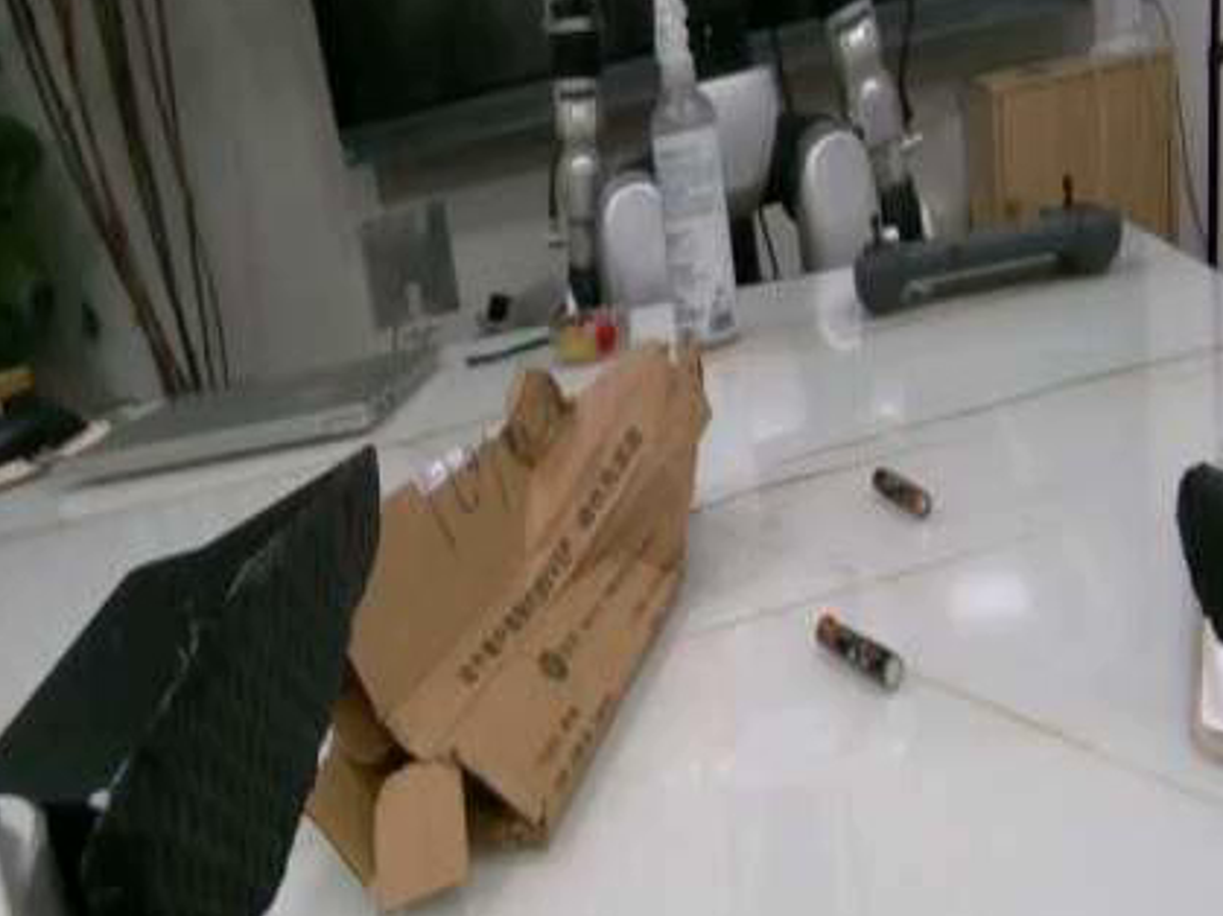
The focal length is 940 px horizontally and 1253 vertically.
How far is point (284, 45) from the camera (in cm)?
243.4
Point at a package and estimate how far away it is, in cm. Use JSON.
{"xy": [529, 567], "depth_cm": 39.5}
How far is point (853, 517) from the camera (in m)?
0.463
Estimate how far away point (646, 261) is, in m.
0.978
